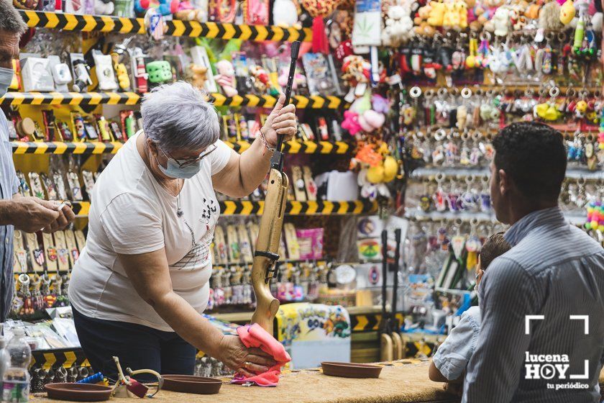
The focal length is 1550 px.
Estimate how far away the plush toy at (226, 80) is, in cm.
959.6
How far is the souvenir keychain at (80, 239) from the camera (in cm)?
908.6
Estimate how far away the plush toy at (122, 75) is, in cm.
902.2
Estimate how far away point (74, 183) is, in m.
8.93
